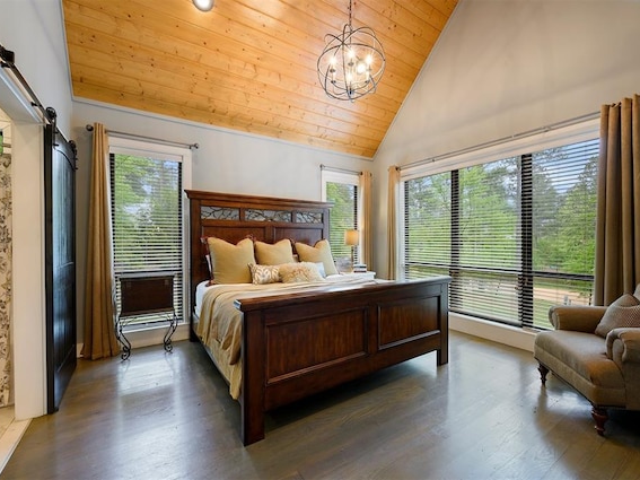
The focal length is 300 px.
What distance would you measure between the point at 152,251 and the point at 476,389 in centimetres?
377

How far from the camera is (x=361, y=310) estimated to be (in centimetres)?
247

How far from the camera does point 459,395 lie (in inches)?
95.8

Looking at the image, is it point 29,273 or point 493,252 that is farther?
point 493,252

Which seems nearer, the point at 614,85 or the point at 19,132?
the point at 19,132

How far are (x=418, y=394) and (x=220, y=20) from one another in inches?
159

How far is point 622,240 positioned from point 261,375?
10.6 ft

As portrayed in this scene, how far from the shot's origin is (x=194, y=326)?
12.2ft

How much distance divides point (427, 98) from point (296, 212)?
2.64 m

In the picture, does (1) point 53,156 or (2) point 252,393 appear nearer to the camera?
(2) point 252,393

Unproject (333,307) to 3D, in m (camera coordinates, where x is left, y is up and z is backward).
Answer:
(-0.11, -0.51, -2.29)

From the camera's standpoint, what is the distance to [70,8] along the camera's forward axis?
2812 millimetres

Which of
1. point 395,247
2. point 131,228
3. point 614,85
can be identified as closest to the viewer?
point 614,85

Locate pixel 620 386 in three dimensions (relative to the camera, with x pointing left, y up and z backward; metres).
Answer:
(-1.94, -0.95, -1.88)

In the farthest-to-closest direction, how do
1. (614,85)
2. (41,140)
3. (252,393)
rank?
(614,85), (41,140), (252,393)

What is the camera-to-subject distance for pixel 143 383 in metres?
2.76

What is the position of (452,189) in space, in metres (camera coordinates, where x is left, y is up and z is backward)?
(-1.91, 0.73, -4.30)

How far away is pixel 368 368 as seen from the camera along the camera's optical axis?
2.50 m

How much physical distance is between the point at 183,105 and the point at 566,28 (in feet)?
14.4

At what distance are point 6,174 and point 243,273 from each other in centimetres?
208

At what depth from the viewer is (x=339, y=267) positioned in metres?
4.72

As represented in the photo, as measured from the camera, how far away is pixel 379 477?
5.30 feet

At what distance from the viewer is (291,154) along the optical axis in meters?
4.79
